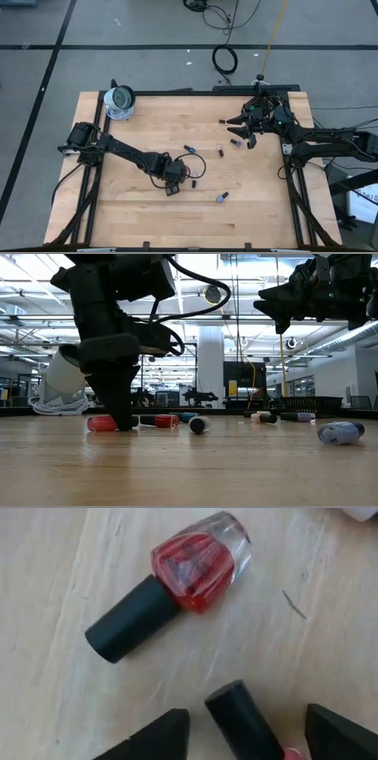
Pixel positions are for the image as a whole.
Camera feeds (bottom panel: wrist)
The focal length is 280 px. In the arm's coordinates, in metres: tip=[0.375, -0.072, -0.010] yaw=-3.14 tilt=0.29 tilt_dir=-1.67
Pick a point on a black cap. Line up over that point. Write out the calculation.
Black cap: at (243, 726)
Where the gripper would land: (246, 713)
Gap right in the image ≈ -0.003 m
Gap up in the image ≈ -0.002 m
Image right, in the arm's axes = (cos(yaw), sin(yaw)) = (cos(-3.14), sin(-3.14)) = (-1.000, -0.002)
Image up, in the arm's axes = (-sin(yaw), cos(yaw)) = (0.002, -1.000)
Move = gap right × image right + gap up × image up = -0.003 × (-1.000, -0.002) + (-0.002) × (0.002, -1.000) = (0.003, 0.002) m
New position = tip + move = (0.375, -0.072) + (0.003, 0.002) = (0.378, -0.070) m
Length of the move = √(0.003² + 0.002²) = 0.004 m
Lined up to begin with (within 0.02 m)? 0.004 < 0.02, so yes
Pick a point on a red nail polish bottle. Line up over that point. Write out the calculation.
Red nail polish bottle: at (188, 575)
Where the gripper would land: (246, 713)
Gap right in the image ≈ -0.021 m
Gap up in the image ≈ 0.049 m
Image right, in the arm's axes = (cos(yaw), sin(yaw)) = (cos(-3.14), sin(-3.14)) = (-1.000, -0.002)
Image up, in the arm's axes = (-sin(yaw), cos(yaw)) = (0.002, -1.000)
Move = gap right × image right + gap up × image up = -0.021 × (-1.000, -0.002) + 0.049 × (0.002, -1.000) = (0.021, -0.049) m
New position = tip + move = (0.375, -0.072) + (0.021, -0.049) = (0.396, -0.121) m
Length of the move = √(0.021² + (-0.049)²) = 0.053 m
Lined up to begin with (within 0.02 m)? 0.053 ≥ 0.02, so no
